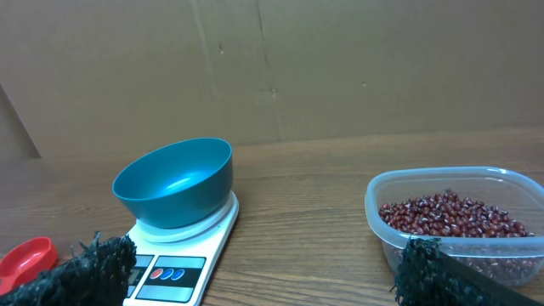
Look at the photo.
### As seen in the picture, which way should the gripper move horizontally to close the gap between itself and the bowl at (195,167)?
left

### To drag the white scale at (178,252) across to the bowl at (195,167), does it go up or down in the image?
up

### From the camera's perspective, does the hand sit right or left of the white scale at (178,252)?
right

